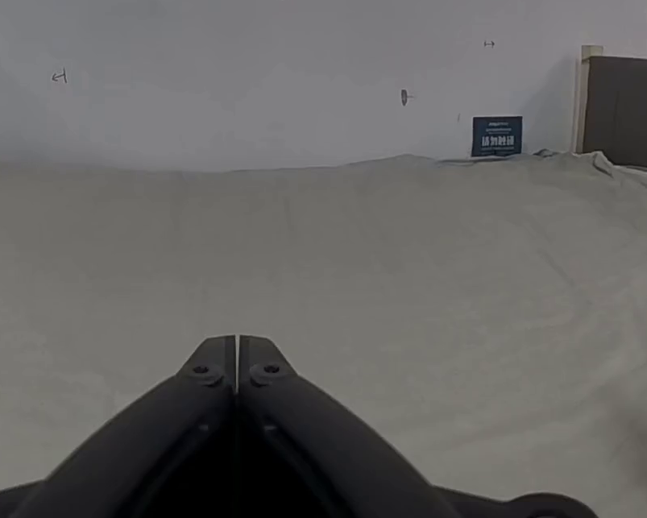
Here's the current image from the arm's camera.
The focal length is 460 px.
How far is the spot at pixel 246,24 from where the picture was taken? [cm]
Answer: approx. 107.2 cm
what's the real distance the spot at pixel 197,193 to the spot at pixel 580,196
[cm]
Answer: approx. 82.2 cm
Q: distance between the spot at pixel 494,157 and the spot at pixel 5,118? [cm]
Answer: approx. 143.6 cm
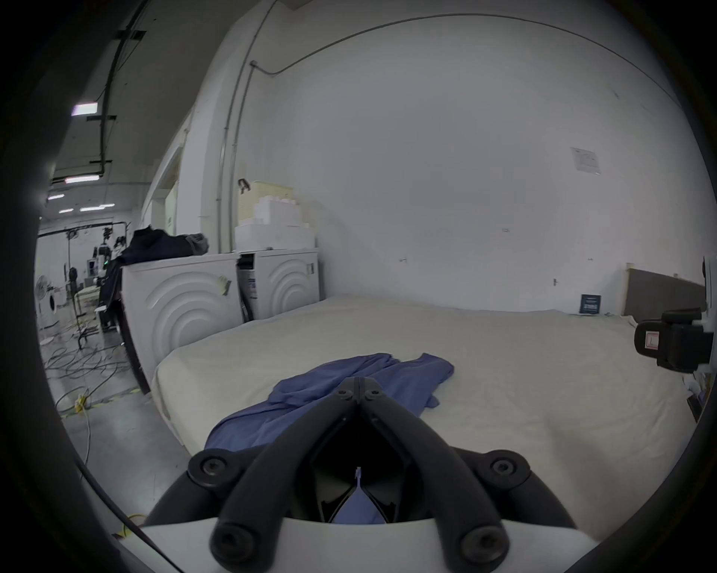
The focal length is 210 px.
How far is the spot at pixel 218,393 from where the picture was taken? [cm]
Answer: approx. 39.1 cm
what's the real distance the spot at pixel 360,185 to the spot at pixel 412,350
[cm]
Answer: approx. 119.3 cm
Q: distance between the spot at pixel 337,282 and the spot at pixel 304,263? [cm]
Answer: approx. 33.4 cm
